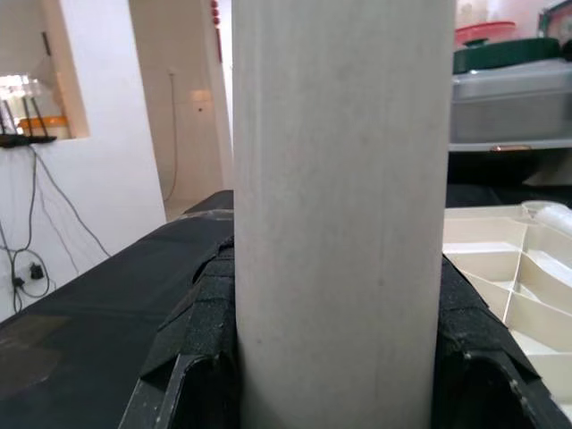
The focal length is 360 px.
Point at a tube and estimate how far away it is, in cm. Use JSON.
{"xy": [340, 179], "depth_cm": 5.5}
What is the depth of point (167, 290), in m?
0.421
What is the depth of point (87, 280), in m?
0.465
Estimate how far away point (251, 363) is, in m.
0.062
